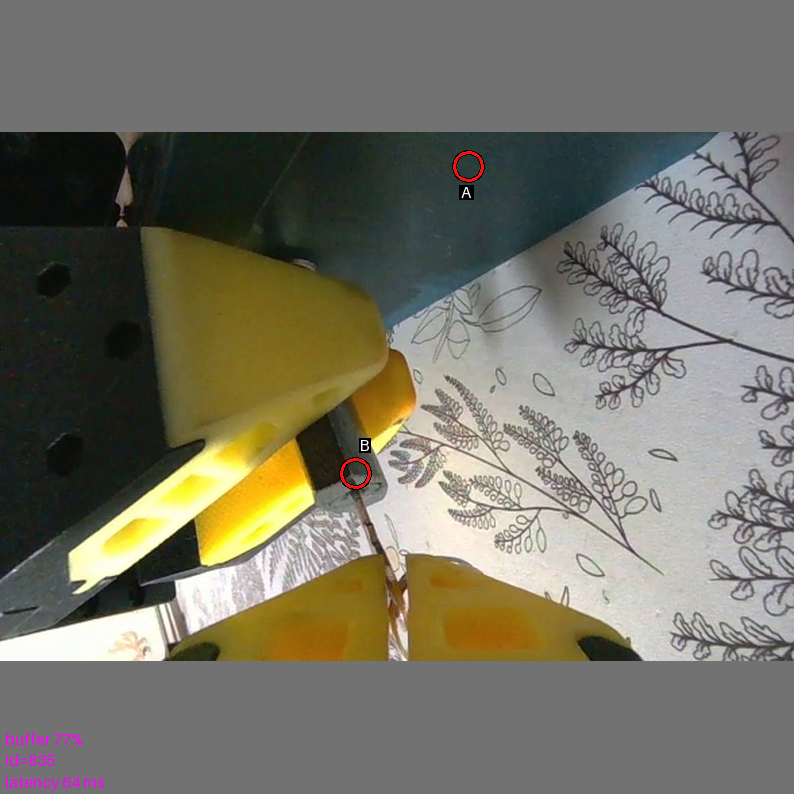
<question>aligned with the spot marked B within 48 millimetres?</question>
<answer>Yes</answer>
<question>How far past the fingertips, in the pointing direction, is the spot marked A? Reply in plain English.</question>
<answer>It's 19 millimetres.</answer>
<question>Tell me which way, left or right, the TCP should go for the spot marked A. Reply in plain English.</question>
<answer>For the spot marked A, it's right.</answer>
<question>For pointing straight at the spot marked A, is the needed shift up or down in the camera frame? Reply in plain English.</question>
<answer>Up, in the image.</answer>
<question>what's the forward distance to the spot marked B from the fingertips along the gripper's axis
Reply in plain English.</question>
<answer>8 millimetres from the fingertips.</answer>
